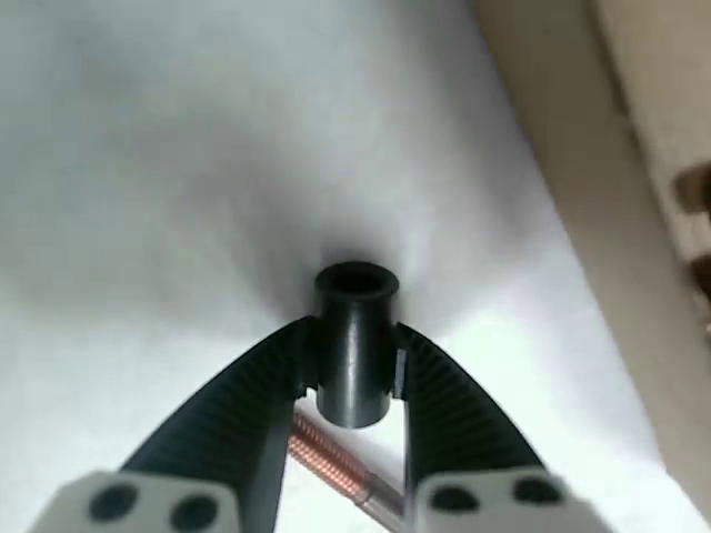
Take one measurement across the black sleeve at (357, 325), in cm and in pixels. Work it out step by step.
Real size ≈ 3.6 cm
Opposite edges: (357, 261), (357, 428)
Size in pixels = 428 - 261 = 167 px
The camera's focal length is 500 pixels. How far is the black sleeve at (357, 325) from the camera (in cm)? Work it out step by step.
Depth = focal length × real size / size in pixels = 500 × 3.6 / 167 = 10.8 cm
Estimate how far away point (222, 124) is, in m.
0.093
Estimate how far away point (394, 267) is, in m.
0.105
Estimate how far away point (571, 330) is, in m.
0.110
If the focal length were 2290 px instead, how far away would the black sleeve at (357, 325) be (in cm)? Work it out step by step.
Depth = focal length × real size / size in pixels = 2290 × 3.6 / 167 = 49.4 cm
